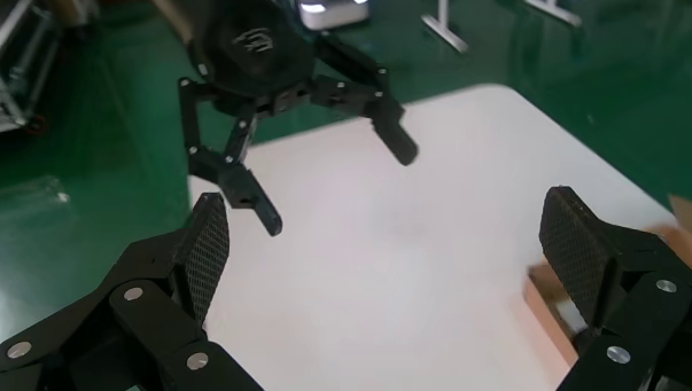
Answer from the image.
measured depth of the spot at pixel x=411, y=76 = 2285 mm
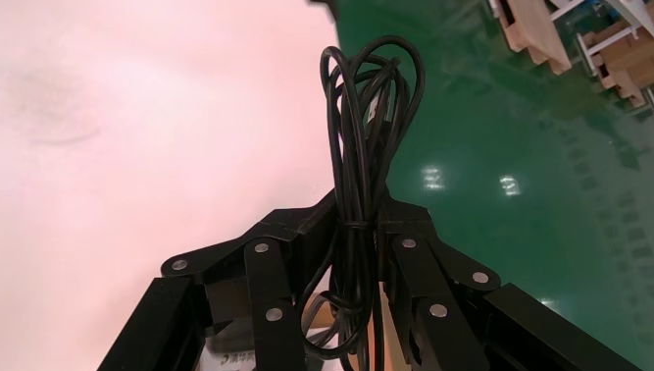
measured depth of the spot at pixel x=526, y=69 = 2687 mm
